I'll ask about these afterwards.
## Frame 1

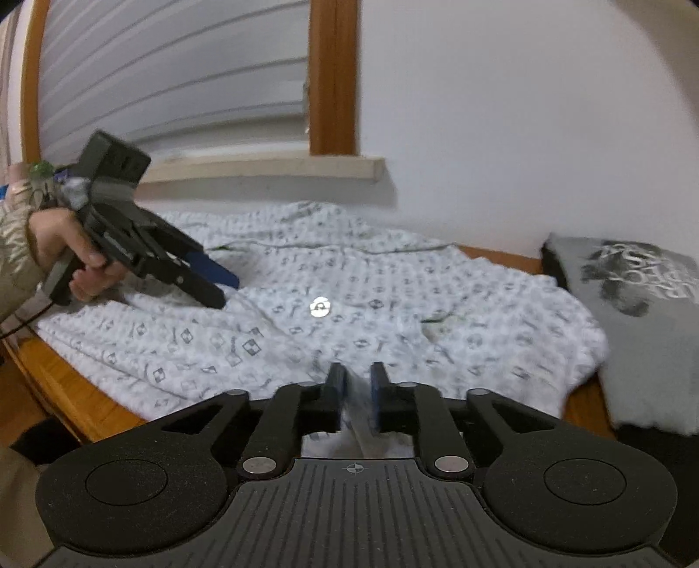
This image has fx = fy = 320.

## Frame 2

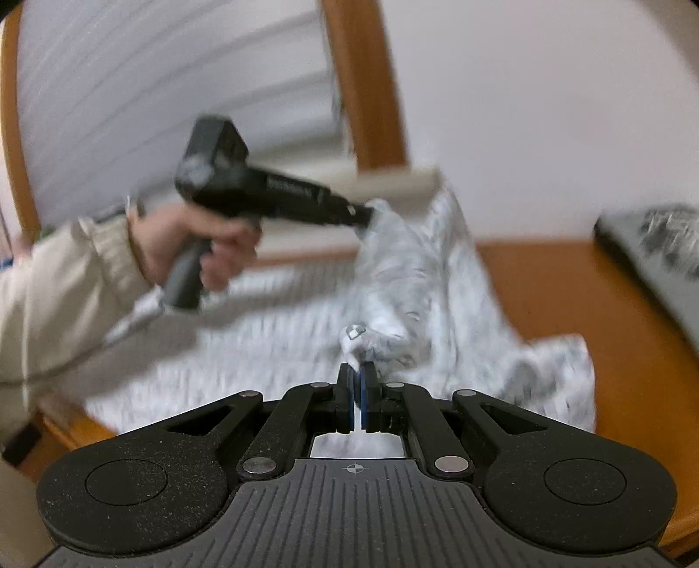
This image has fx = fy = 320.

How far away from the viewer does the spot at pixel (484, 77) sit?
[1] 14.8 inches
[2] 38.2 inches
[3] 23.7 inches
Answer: [1]
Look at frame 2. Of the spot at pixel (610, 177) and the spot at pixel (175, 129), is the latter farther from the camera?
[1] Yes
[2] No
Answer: [1]
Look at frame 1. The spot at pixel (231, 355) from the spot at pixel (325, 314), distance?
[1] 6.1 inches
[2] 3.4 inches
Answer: [2]
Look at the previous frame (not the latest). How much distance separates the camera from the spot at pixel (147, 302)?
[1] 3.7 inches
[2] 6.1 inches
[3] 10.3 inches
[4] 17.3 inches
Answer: [3]
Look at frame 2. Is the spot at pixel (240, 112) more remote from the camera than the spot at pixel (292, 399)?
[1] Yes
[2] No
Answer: [1]
